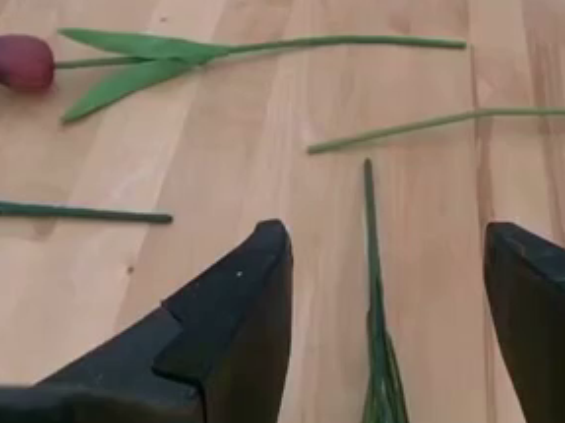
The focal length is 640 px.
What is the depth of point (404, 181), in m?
0.394
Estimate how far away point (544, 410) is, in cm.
8.3
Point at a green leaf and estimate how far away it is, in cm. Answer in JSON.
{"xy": [142, 75], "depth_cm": 40.7}
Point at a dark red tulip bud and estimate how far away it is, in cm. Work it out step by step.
Position in the image: (12, 58)
Edge pixels: (12, 36), (12, 87)
Size in the image = 87 - 36 = 51 px
Physical size ≈ 3.0 cm
Distance from the camera = focal length · physical size / size in the image = 640 · 3.0 / 51 = 37.6 cm
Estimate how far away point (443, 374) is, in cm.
32.2
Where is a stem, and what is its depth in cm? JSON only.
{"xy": [349, 142], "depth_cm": 40.3}
